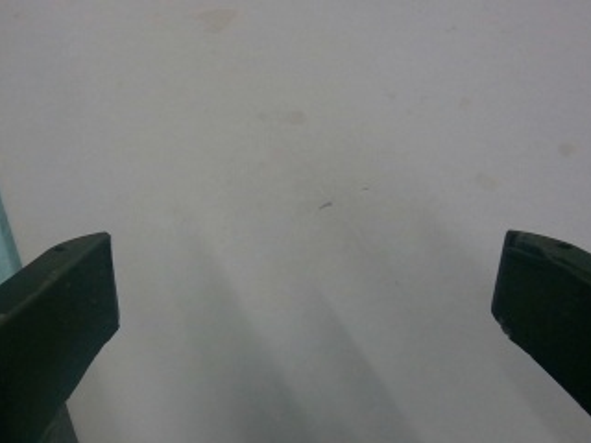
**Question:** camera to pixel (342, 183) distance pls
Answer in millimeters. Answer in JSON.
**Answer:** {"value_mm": 179}

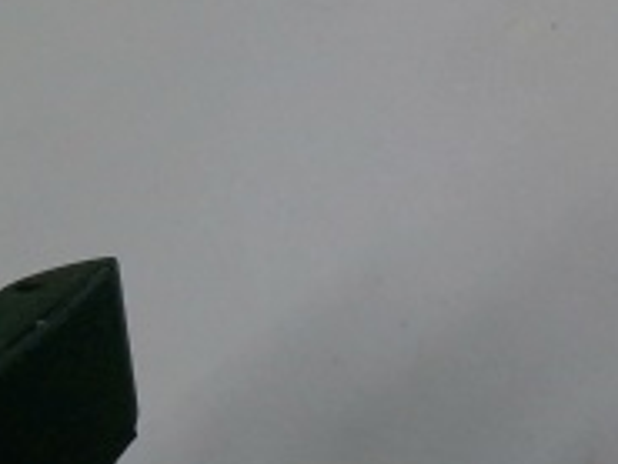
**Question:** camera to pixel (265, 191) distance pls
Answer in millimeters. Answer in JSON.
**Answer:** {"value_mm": 202}

